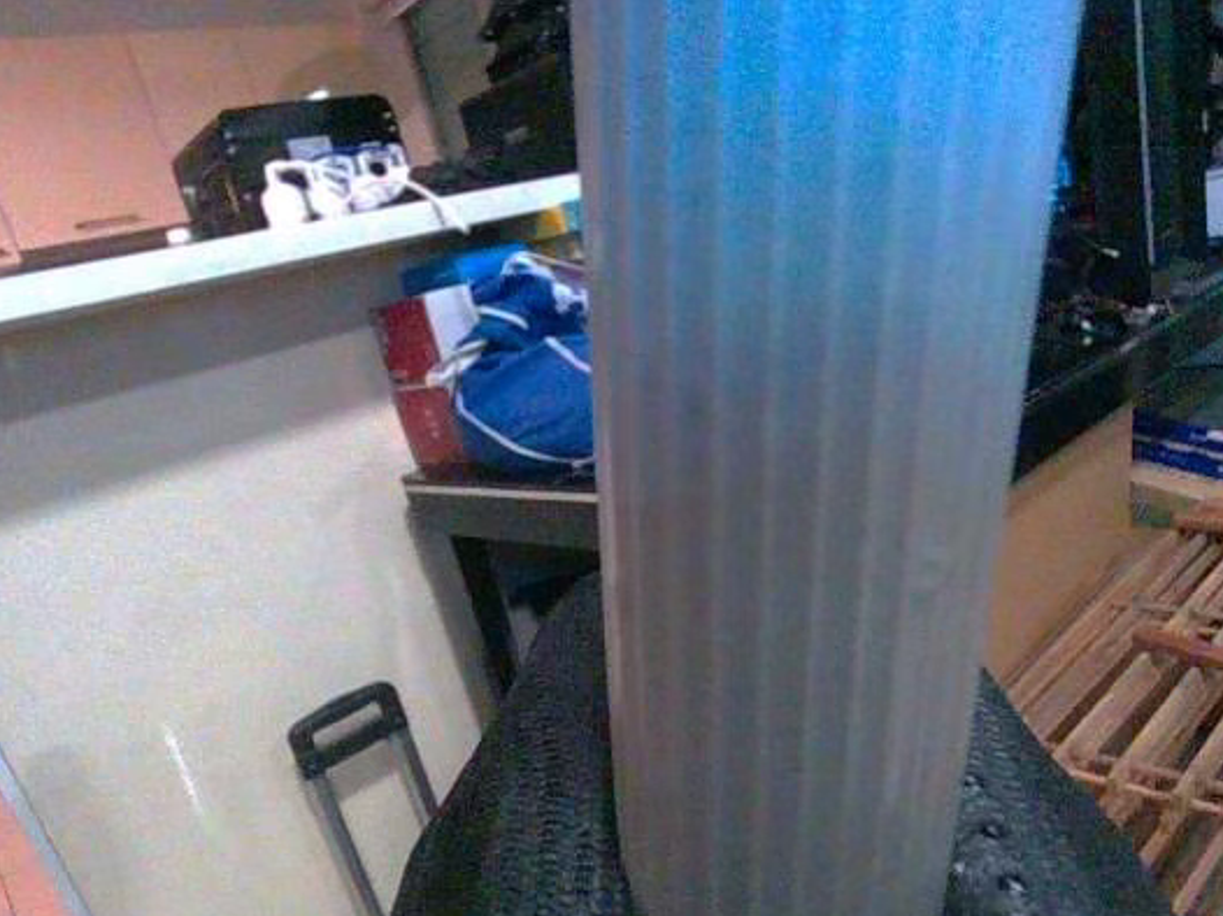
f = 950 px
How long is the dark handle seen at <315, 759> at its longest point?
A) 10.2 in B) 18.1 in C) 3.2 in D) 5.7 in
D)

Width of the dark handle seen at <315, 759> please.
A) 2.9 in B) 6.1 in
A)

